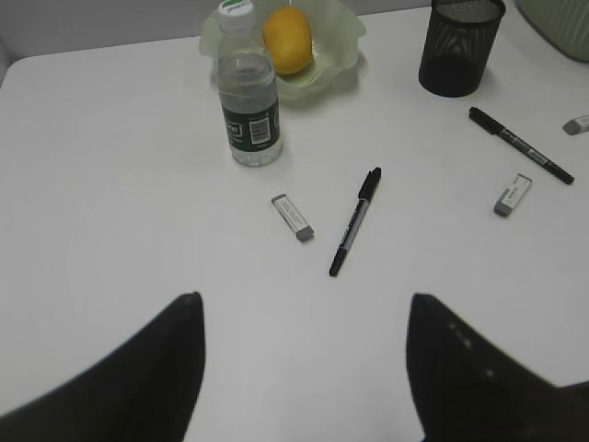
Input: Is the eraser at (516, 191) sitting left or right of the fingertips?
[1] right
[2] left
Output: 1
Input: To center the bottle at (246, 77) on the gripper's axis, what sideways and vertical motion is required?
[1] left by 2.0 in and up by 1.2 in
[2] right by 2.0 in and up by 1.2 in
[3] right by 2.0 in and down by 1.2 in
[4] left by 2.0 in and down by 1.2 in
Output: 1
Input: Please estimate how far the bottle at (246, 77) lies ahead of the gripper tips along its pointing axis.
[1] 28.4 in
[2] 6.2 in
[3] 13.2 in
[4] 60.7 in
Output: 3
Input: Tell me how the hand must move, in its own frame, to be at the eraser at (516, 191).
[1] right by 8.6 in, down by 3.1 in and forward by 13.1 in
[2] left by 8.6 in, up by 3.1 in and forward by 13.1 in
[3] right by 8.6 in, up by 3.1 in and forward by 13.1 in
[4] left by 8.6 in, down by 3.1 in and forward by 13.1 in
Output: 1
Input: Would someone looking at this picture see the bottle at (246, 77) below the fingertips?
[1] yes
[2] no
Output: 2
